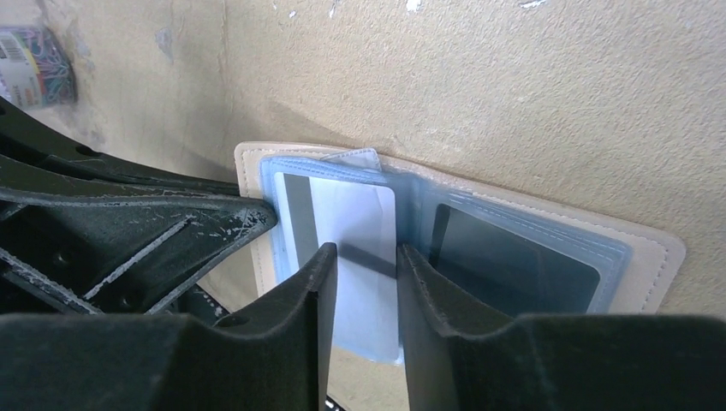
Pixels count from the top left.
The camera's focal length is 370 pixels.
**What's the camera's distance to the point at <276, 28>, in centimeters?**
15.1

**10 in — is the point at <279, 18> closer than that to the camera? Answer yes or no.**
yes

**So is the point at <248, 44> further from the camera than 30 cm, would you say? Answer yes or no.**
no

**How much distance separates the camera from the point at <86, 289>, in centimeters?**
14.7

